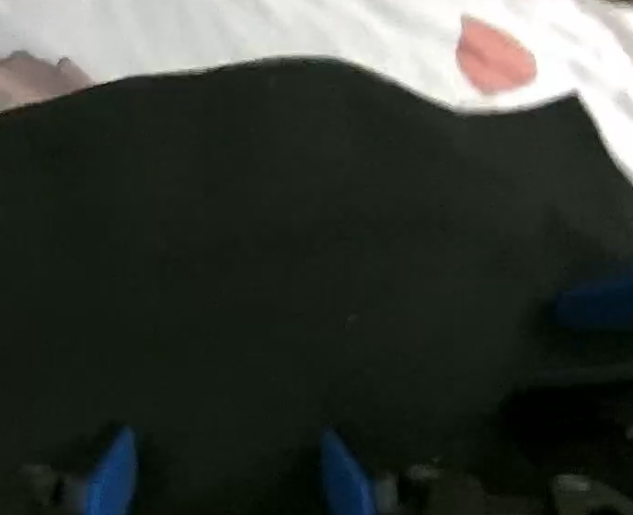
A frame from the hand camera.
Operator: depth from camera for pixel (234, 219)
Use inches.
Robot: I'd say 8.7 in.
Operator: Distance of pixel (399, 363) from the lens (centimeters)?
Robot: About 19.7 cm.
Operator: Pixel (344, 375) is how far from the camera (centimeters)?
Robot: Looks like 19.2 cm.
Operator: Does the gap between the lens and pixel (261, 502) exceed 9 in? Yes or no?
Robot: no
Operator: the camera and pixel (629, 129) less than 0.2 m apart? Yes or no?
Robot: no
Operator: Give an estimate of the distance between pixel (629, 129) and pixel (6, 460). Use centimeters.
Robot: My estimate is 35.2 cm.
